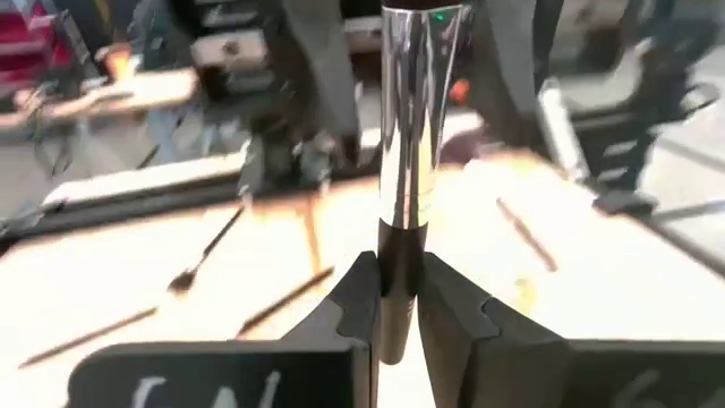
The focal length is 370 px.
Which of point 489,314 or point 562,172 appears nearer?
point 489,314

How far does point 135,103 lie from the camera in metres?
1.463

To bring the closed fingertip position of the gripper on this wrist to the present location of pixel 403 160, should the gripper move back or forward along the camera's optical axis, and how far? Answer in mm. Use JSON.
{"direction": "back", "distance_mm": 33}

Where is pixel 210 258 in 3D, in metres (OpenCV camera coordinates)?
(-0.170, 0.056, 0.399)

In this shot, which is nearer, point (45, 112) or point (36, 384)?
point (36, 384)

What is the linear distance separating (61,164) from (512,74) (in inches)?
76.30

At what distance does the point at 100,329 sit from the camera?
1.070 ft

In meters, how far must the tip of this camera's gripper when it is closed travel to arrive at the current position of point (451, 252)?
0.269

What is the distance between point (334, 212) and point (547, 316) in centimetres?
26.0

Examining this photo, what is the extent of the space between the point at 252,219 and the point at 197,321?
16.3 centimetres

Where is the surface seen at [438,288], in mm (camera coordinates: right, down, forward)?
(16, 18, 81)

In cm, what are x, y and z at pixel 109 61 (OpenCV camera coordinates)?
(-123.2, -69.9, 174.3)

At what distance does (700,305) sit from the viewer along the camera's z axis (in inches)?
11.10

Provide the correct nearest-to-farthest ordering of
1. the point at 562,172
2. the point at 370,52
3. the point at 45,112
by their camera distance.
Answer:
the point at 370,52 < the point at 562,172 < the point at 45,112

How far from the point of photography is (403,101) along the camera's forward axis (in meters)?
0.069

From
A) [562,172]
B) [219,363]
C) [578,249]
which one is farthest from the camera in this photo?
[562,172]

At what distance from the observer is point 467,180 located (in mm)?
489

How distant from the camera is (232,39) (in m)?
0.145

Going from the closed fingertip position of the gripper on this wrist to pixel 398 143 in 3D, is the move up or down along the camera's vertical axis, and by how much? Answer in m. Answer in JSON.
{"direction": "up", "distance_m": 0.032}

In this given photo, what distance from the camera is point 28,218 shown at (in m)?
0.488

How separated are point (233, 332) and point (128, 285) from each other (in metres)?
0.152

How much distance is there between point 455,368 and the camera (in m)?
0.070

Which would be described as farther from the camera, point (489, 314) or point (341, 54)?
point (341, 54)

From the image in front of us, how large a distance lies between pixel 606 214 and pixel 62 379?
526 millimetres

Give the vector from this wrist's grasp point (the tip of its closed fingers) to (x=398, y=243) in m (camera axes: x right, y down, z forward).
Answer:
(-0.002, -0.010, -0.019)

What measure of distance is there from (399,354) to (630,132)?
62.5 cm

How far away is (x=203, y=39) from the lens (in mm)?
146
